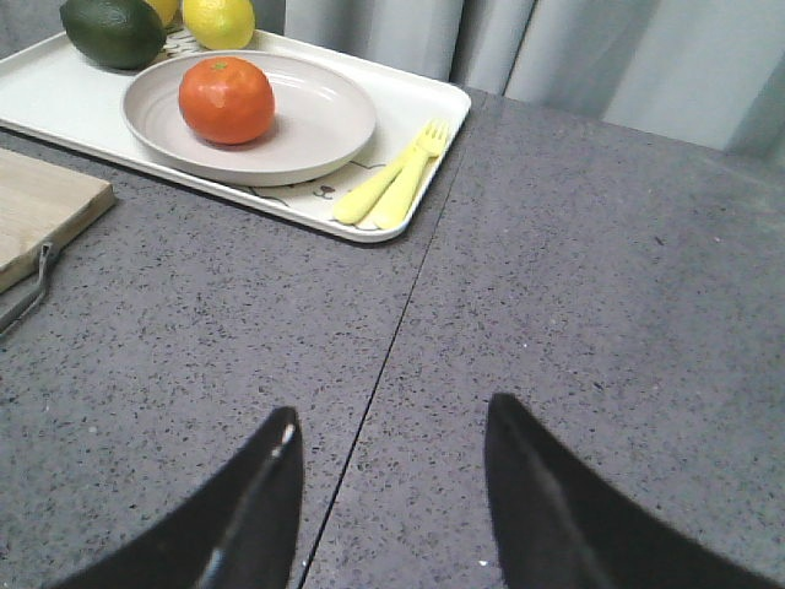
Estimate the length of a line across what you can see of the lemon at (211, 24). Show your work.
Real size ≈ 6.3 cm
Endpoints: (185, 24), (254, 24)
Apparent size = 254 − 185 = 69 px
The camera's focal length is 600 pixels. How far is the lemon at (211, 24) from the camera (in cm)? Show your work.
Distance = focal length × real size / apparent size = 600 × 6.3 / 69 = 54.8 cm
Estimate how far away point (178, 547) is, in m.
0.069
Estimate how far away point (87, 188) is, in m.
0.398
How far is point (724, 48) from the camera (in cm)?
56.6
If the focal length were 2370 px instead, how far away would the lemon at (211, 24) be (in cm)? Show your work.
Distance = focal length × real size / apparent size = 2370 × 6.3 / 69 = 216.4 cm
